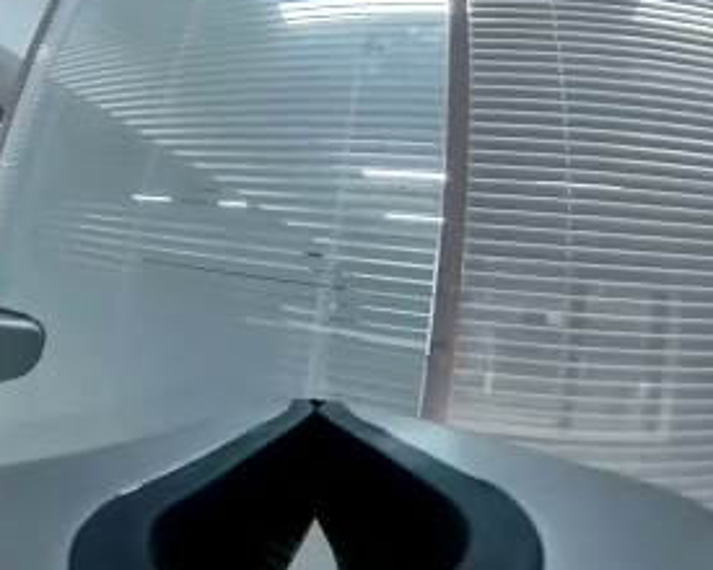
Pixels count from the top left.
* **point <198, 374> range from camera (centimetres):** 56.0
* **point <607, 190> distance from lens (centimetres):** 45.9
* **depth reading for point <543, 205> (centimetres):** 47.7
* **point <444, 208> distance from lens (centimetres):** 50.7
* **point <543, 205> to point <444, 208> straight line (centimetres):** 12.7
